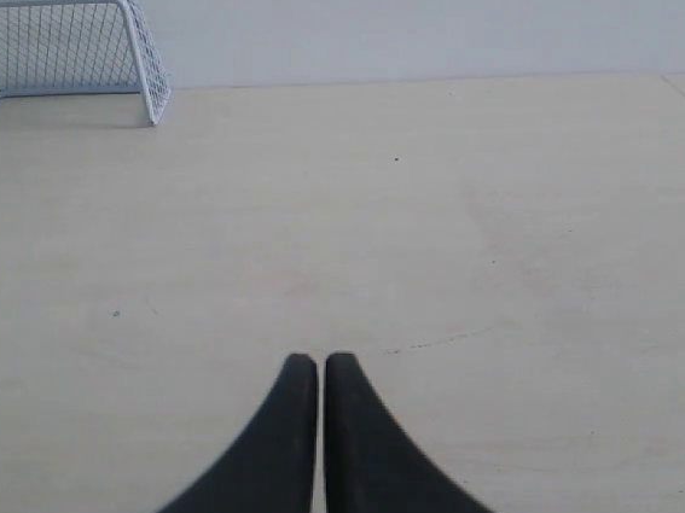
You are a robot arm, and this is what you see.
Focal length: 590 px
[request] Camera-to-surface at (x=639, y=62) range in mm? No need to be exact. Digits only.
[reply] 650
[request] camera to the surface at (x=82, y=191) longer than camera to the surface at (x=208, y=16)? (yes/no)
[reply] no
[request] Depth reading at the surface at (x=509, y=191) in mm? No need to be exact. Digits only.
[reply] 485
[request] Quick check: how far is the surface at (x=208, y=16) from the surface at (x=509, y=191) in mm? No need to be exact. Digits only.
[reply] 356
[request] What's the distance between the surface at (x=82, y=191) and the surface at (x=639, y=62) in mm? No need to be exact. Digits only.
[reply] 581
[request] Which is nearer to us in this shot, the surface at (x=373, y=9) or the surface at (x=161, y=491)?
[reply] surface at (x=161, y=491)
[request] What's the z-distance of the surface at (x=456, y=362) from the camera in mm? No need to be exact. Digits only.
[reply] 349
